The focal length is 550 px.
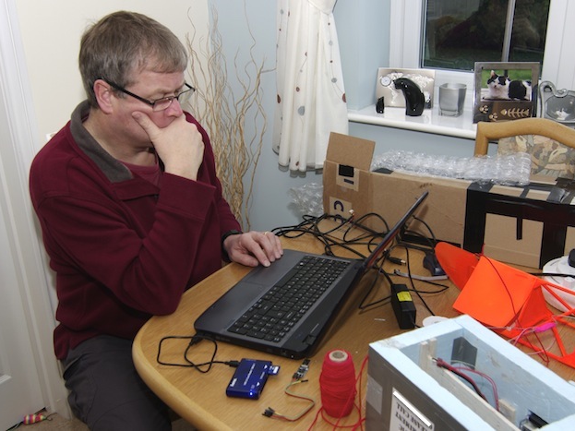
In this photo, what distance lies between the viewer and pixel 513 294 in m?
1.11

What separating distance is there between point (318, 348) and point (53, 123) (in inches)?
48.6

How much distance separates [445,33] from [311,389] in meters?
1.72

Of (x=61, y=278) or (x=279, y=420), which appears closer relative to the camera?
(x=279, y=420)

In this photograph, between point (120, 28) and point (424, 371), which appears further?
point (120, 28)

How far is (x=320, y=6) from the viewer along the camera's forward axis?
6.30 ft

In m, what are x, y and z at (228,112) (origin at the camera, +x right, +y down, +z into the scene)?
(-0.27, -0.47, 2.46)

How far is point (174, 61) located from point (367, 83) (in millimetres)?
1078

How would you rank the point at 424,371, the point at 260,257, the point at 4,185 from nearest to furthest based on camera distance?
the point at 424,371, the point at 260,257, the point at 4,185

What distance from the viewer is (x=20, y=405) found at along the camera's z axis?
6.66 ft

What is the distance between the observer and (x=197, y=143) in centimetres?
136

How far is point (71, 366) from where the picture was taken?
4.57 feet

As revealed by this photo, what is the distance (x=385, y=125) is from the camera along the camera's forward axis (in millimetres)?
2040

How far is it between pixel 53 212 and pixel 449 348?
2.94 feet

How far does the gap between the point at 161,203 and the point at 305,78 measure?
3.19ft

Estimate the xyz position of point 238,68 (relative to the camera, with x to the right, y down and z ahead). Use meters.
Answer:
(-0.21, -0.64, 2.38)

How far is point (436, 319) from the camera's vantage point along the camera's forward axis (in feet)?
3.63

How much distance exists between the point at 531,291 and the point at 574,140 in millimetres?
628

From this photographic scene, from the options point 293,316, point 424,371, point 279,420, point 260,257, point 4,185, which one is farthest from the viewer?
point 4,185

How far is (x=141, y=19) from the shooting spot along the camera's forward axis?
1.31 metres

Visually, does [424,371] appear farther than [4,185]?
No

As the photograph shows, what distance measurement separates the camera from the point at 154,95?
1294 mm

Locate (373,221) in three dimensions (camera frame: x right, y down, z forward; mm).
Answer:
(244, 18, 1556)
